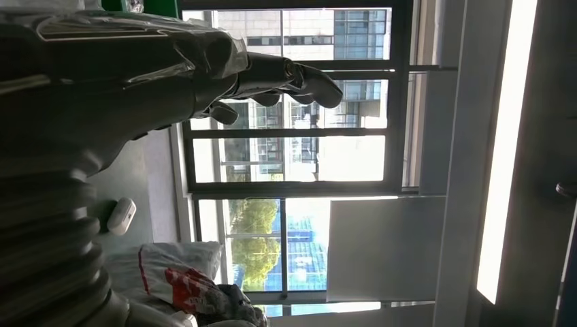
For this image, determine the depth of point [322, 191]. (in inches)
Roughly 94.2 inches.
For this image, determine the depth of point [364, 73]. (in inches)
Roughly 84.9 inches.
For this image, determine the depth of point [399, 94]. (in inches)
Roughly 85.6 inches.
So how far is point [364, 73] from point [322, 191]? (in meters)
Roughly 0.961 meters.
